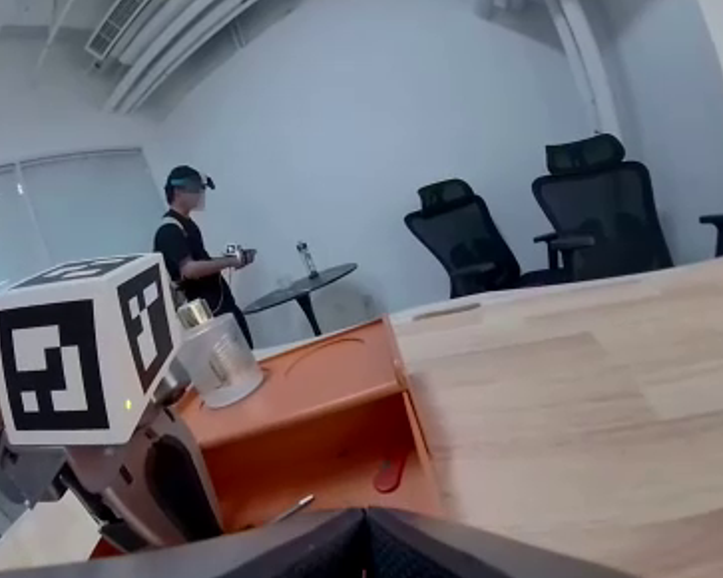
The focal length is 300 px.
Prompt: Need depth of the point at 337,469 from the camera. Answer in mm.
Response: Around 210 millimeters.

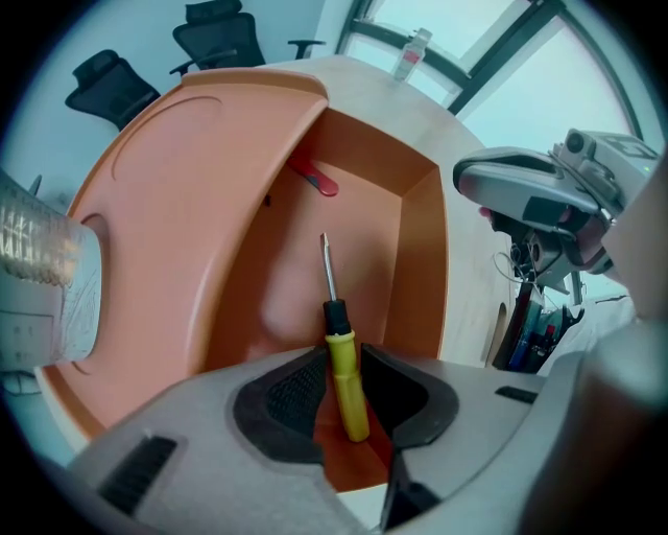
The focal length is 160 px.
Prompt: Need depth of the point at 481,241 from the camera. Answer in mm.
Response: Around 200 millimeters.

